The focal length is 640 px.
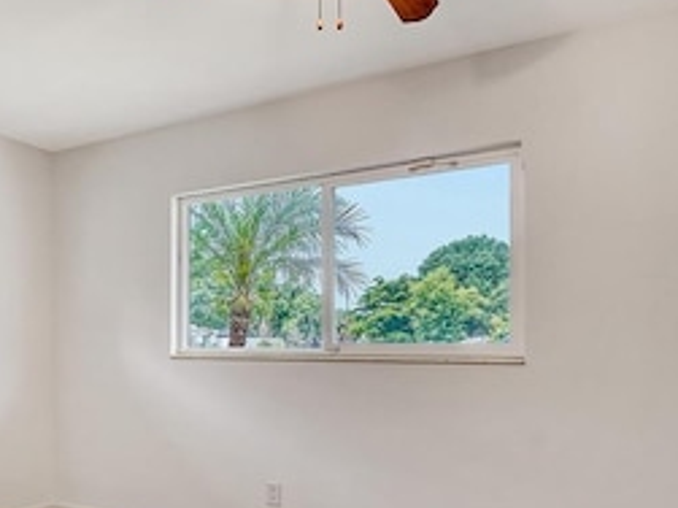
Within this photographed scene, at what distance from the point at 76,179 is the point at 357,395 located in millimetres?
2335

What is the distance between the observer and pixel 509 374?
3.05m

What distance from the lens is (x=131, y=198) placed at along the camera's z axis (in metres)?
3.91

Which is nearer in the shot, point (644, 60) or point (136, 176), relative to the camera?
point (644, 60)

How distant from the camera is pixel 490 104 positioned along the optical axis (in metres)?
3.22

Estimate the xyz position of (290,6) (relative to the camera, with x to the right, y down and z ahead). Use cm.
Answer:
(-23, -95, 266)

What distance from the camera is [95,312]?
3.90 m

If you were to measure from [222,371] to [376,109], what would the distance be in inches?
62.5

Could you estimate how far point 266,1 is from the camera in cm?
260

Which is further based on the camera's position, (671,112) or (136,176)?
(136,176)

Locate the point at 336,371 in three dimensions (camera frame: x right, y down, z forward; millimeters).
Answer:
(-49, 608, 3323)

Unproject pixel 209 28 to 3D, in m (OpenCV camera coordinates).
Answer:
(-0.57, -0.93, 2.74)

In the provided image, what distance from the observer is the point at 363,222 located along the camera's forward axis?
346 cm

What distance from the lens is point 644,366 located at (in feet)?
9.51

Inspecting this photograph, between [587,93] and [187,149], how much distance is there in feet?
6.56

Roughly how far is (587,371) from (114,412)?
2.56m

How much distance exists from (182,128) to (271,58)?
977 mm

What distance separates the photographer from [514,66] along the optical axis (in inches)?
126

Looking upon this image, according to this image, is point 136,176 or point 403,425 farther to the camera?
point 136,176

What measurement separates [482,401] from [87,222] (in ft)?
8.52

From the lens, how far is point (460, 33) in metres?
3.04
